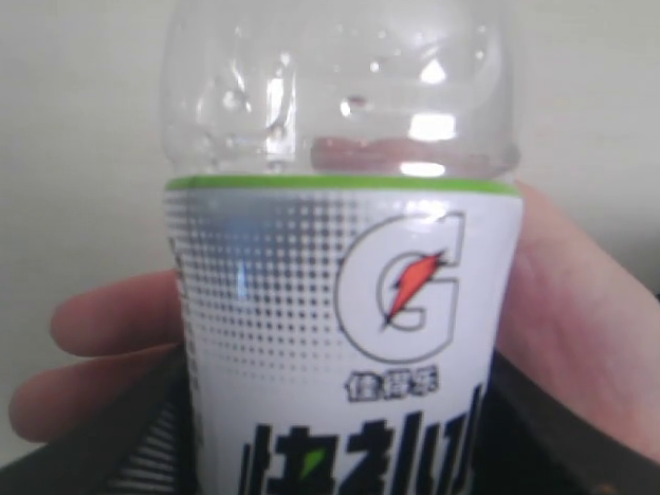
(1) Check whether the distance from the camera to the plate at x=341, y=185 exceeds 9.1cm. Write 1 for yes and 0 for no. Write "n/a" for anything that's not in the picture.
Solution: n/a
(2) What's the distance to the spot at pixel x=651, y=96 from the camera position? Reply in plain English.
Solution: It's roughly 27.1cm from the lens.
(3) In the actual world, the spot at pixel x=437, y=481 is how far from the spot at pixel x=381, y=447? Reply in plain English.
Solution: About 1.4cm, straight-line.
